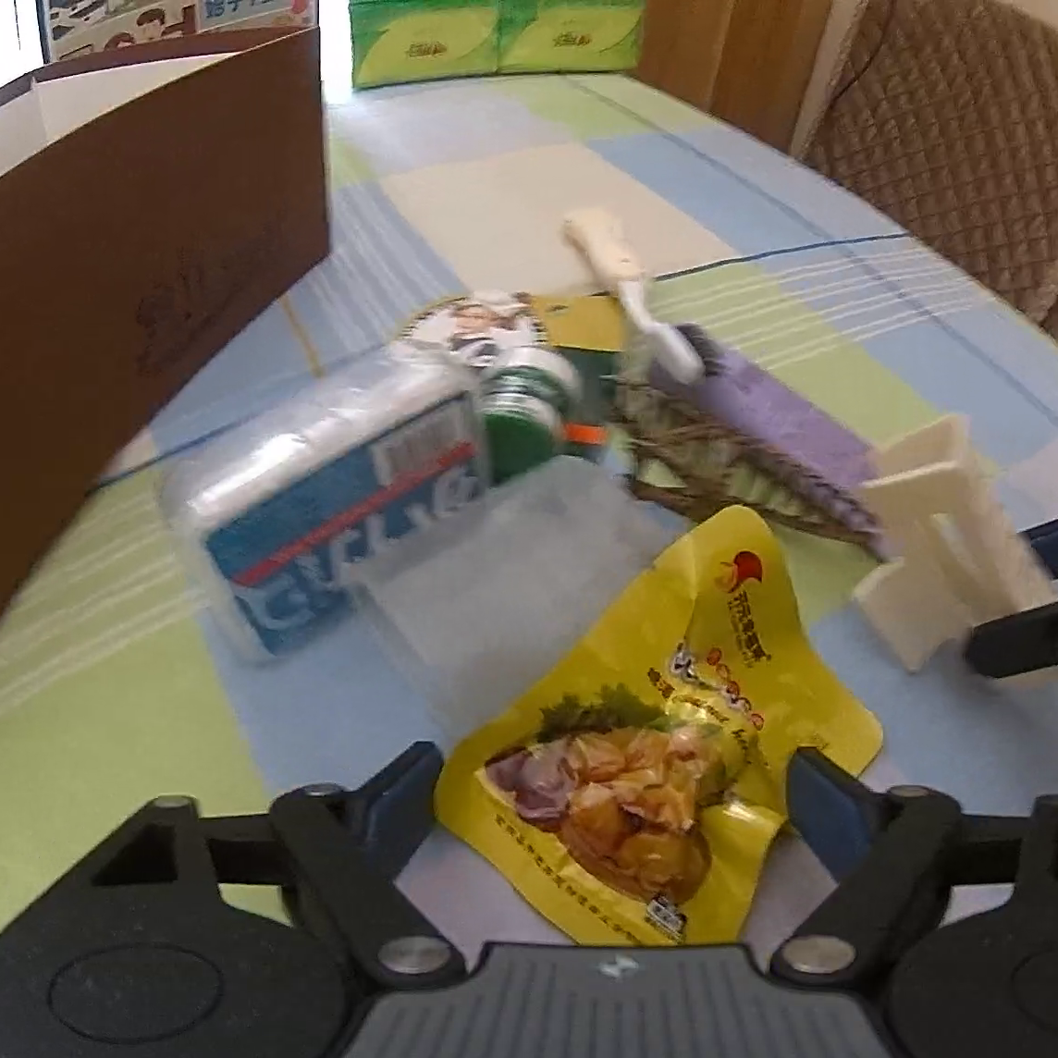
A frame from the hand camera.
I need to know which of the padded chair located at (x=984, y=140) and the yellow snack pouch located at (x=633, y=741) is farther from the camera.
The more distant is the padded chair.
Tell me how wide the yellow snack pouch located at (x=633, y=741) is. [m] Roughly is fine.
Just about 0.06 m.
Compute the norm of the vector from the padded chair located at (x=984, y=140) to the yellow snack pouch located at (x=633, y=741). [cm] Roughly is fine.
Approximately 84 cm.
